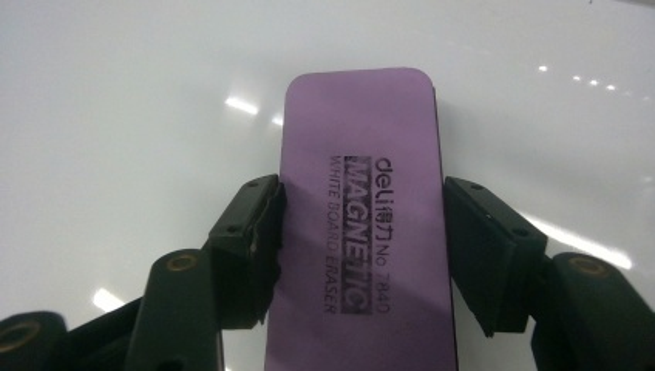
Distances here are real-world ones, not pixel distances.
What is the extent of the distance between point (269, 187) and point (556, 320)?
67 mm

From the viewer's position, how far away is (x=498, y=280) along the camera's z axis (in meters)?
0.07

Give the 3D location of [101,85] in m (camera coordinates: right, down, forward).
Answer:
(-0.110, -0.049, 0.163)

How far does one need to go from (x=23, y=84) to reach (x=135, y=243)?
11.0cm

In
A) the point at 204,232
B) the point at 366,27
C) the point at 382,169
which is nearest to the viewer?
the point at 382,169

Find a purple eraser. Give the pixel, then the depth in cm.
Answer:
(363, 224), 8.6 cm

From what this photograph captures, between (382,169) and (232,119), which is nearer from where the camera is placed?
(382,169)

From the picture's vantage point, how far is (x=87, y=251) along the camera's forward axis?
13.8 cm

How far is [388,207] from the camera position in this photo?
0.09m

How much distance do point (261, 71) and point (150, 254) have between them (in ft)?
0.30

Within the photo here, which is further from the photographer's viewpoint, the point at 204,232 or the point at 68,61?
the point at 68,61

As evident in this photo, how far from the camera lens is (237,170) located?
14.1 centimetres

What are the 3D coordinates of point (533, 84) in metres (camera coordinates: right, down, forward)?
(0.086, -0.042, 0.139)

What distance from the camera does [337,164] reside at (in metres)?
0.09

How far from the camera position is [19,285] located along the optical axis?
0.14 metres

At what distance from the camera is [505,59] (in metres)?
0.14

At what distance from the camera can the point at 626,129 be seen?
0.13 metres

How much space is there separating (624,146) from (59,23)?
272 mm
